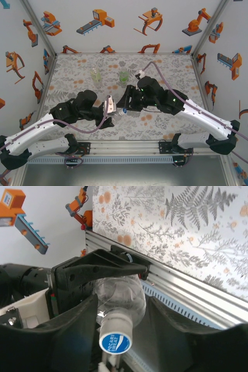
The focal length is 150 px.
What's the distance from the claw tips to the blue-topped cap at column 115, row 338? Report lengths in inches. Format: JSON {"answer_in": 1.5}
